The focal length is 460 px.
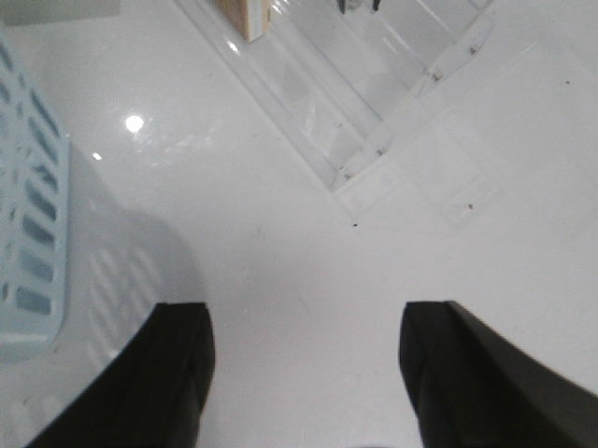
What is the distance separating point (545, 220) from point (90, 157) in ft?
1.14

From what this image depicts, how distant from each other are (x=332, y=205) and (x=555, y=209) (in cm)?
17.2

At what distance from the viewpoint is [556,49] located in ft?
1.33

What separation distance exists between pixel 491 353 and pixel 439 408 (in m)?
0.01

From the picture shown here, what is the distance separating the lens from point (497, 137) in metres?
0.37

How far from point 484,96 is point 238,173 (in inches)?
8.43

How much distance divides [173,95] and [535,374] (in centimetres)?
34.8

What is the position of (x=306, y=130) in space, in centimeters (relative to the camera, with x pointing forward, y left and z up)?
(36.9, -0.9, 6.7)

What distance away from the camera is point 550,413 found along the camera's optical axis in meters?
0.07

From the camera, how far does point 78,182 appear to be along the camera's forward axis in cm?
34.4

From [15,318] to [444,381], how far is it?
8.73 inches

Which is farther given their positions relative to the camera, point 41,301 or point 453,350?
point 41,301

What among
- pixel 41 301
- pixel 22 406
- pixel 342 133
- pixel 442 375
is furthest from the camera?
pixel 342 133

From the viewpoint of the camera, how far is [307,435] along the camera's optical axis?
297 mm

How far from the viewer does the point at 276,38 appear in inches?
15.54

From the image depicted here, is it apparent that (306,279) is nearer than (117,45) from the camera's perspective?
Yes

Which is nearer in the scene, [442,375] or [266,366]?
[442,375]

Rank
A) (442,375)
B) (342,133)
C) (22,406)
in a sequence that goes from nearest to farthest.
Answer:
(442,375), (22,406), (342,133)

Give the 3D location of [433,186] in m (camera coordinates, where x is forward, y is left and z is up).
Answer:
(0.357, -0.106, 0.021)

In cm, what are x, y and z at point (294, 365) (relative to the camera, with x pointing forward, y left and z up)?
(31.0, 0.1, -10.2)

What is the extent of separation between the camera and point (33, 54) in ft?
1.23

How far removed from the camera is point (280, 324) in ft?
1.04

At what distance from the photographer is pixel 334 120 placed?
372 millimetres
